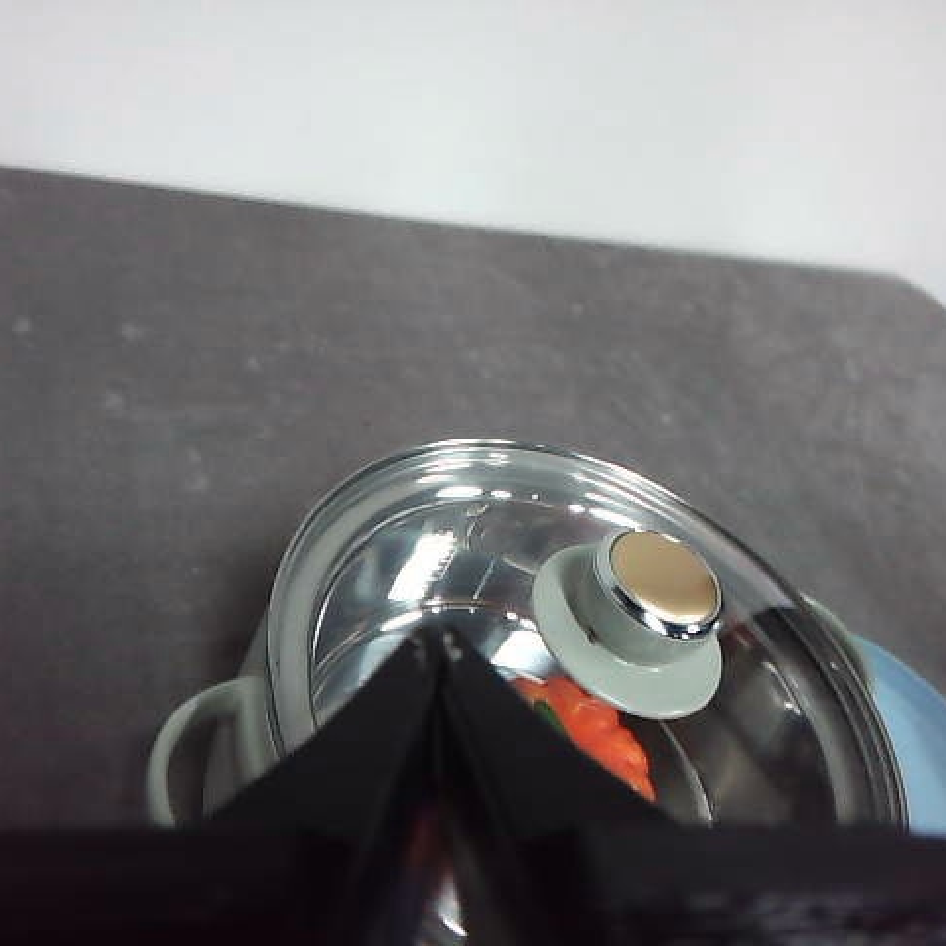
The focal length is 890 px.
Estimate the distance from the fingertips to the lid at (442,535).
My estimate: 25.5 centimeters.
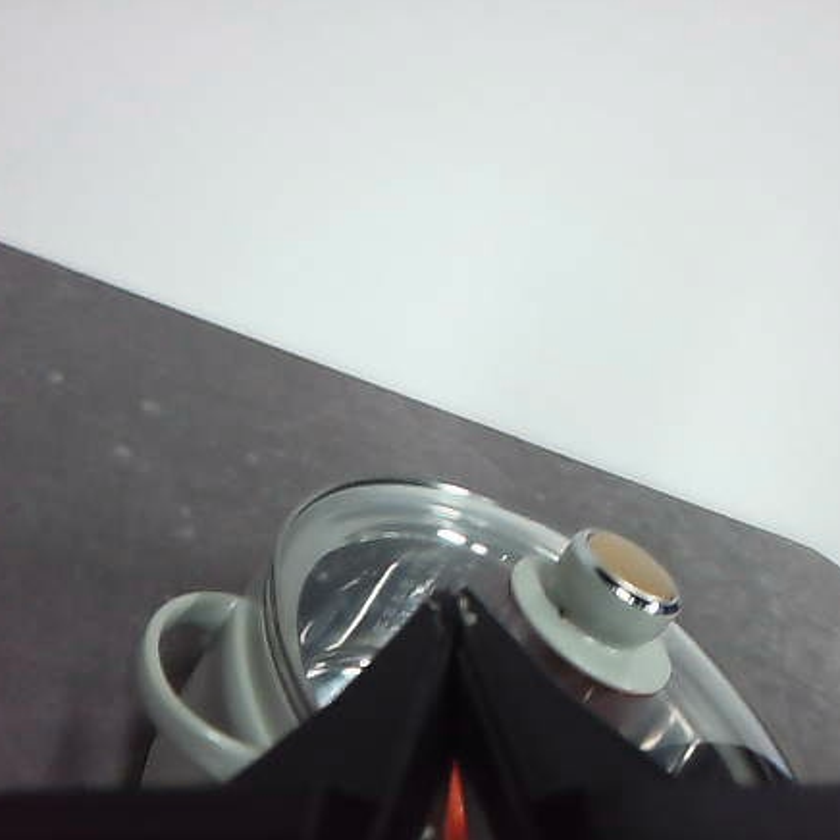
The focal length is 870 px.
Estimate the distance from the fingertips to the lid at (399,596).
My estimate: 28.0 centimeters.
